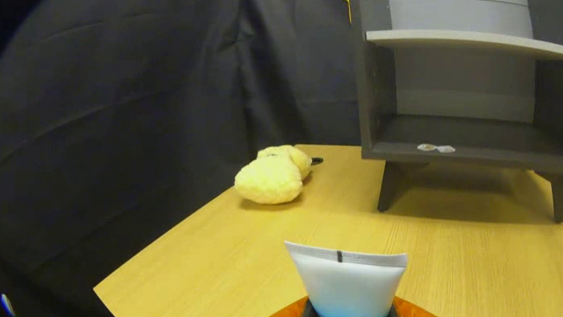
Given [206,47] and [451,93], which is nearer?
[451,93]

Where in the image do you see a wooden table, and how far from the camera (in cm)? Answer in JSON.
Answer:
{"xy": [476, 274], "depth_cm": 21.6}

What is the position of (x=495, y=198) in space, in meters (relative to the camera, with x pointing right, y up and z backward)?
(0.368, -0.073, -0.343)

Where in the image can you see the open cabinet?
(468,50)

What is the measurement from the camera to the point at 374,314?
0.305 feet

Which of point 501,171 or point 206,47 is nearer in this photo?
point 501,171

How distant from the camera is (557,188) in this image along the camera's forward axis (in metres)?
0.231

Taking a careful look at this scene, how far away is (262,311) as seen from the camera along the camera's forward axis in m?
0.253

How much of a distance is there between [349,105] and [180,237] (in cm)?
71.5

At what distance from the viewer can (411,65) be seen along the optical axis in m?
0.503

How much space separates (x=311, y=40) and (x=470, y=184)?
31.36 inches

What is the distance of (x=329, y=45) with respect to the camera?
0.875m

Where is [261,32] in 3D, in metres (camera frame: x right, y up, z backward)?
(-0.119, 0.582, -0.958)

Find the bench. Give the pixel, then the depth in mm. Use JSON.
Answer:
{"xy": [516, 274], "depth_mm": 187}

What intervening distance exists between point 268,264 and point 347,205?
191 mm

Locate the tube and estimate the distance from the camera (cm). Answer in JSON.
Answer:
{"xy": [348, 294], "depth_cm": 9.0}

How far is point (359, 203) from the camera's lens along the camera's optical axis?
443mm

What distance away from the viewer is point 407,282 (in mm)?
245

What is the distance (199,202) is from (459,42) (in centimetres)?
93.9

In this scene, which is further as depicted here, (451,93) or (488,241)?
(451,93)

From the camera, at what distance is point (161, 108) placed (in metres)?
0.826
